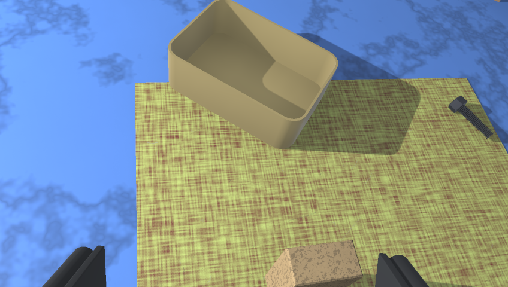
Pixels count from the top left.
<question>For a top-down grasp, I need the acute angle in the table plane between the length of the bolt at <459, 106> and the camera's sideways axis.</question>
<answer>55°.</answer>
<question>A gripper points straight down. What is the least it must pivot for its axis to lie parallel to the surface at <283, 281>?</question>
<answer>0°.</answer>
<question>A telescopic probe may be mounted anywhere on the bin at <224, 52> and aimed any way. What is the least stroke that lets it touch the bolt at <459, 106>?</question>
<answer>11.1 centimetres.</answer>
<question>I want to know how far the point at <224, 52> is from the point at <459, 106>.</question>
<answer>20.5 centimetres.</answer>
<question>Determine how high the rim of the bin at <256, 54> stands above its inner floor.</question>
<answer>3.5 centimetres.</answer>
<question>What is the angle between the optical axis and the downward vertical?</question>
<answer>33°.</answer>
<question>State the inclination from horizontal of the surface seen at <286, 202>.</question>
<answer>0°.</answer>
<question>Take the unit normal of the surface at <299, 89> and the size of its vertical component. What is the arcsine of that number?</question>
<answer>90°.</answer>
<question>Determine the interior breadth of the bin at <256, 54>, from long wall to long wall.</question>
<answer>7.5 centimetres.</answer>
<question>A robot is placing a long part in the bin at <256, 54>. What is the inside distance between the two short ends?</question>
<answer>10.9 centimetres.</answer>
